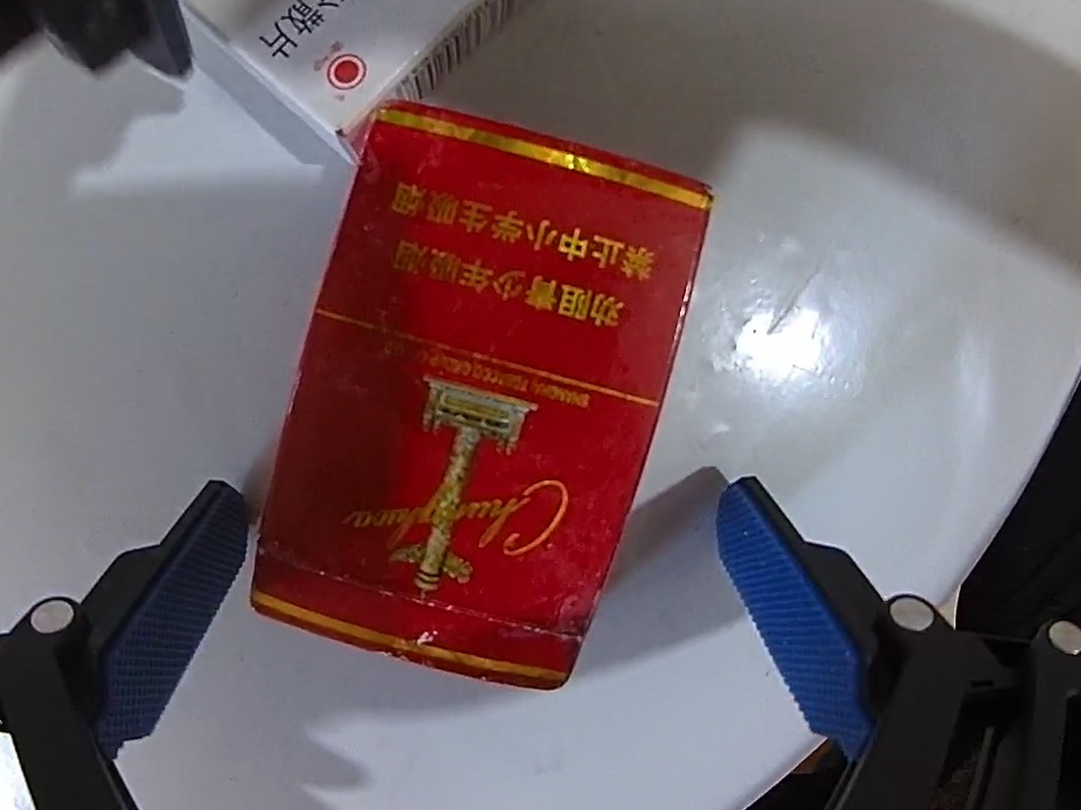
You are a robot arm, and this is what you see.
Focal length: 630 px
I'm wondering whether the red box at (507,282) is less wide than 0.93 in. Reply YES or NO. NO
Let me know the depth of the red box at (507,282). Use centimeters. About 9.1 cm from the camera.
